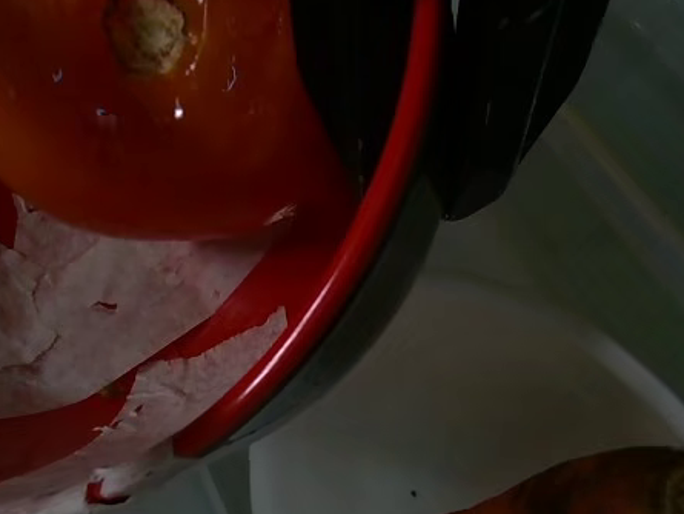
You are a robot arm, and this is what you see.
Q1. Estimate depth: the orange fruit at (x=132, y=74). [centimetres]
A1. 8.8 cm

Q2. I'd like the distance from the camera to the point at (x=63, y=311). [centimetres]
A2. 12.7 cm

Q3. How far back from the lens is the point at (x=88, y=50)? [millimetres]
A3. 88 mm

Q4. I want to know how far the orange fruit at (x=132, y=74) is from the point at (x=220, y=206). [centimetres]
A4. 2.2 cm

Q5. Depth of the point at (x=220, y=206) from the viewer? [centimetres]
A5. 9.7 cm

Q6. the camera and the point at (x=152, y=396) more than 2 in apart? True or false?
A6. True

